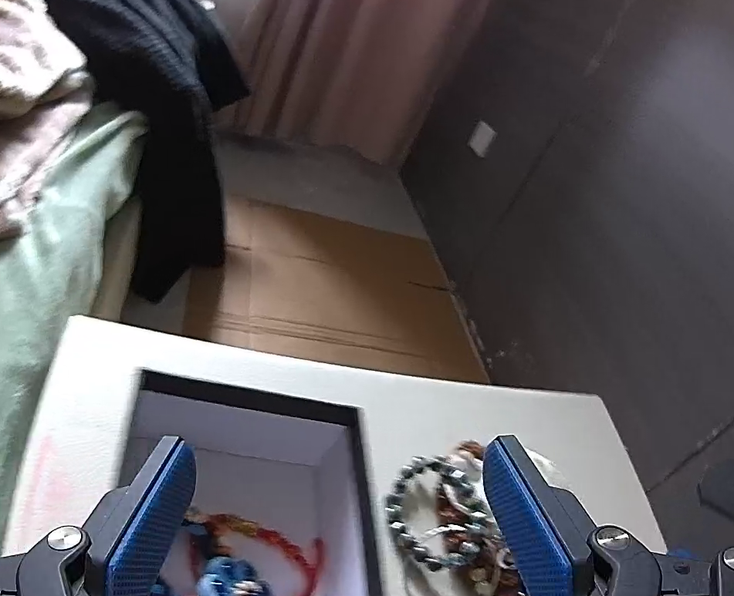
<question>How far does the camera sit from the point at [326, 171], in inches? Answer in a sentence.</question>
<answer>From the viewpoint of this photo, the point at [326, 171] is 62.8 in away.</answer>
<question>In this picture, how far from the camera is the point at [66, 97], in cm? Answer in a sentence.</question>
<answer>The point at [66, 97] lies at roughly 39.2 cm from the camera.</answer>
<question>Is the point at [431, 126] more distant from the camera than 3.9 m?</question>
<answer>nope</answer>
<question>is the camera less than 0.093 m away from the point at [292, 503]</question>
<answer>nope</answer>
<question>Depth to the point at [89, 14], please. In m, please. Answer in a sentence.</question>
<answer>The camera sees the point at [89, 14] at a depth of 0.418 m.</answer>
